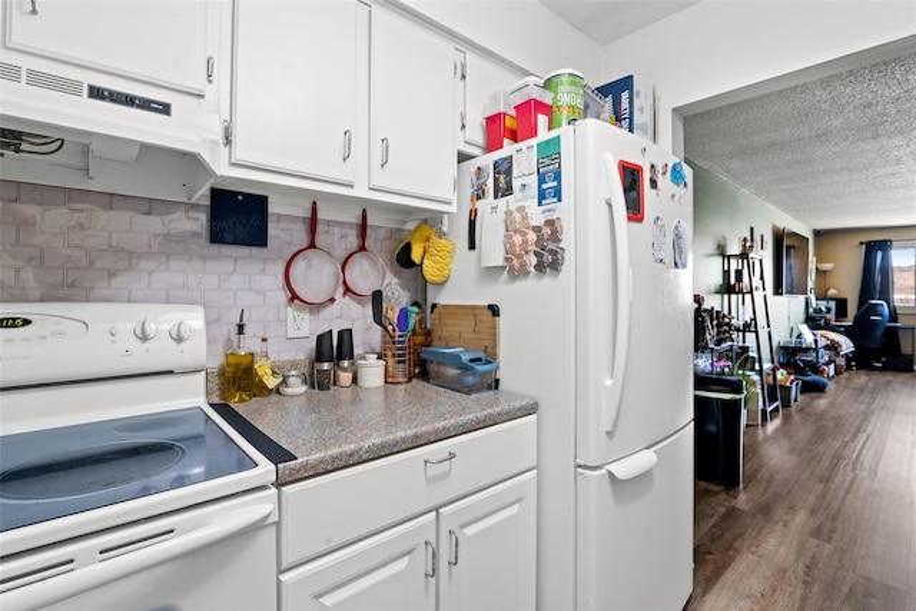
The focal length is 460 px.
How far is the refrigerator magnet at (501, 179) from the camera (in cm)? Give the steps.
Edge pixels: (502, 156), (503, 198)
Actual size: about 14.1 cm
Size in the image = sqrt((503 - 502)^2 + (198 - 156)^2) = 42 px
Distance = focal length * actual size / size in the image = 460 * 14.1 / 42 = 154.4 cm
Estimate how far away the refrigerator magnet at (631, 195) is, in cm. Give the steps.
Edge pixels: (628, 161), (639, 222)
Actual size: about 19.3 cm
Size in the image = sqrt((639 - 628)^2 + (222 - 161)^2) = 62 px
Distance = focal length * actual size / size in the image = 460 * 19.3 / 62 = 143.2 cm
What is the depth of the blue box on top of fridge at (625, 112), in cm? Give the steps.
Edge pixels: (632, 74), (632, 132)
Actual size: about 22.0 cm
Size in the image = 132 - 74 = 58 px
Distance = focal length * actual size / size in the image = 460 * 22.0 / 58 = 174.5 cm
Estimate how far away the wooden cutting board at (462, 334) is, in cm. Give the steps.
Edge pixels: (430, 333), (499, 333)
Actual size: about 25.4 cm
Size in the image = 499 - 430 = 69 px
Distance = focal length * actual size / size in the image = 460 * 25.4 / 69 = 169.3 cm
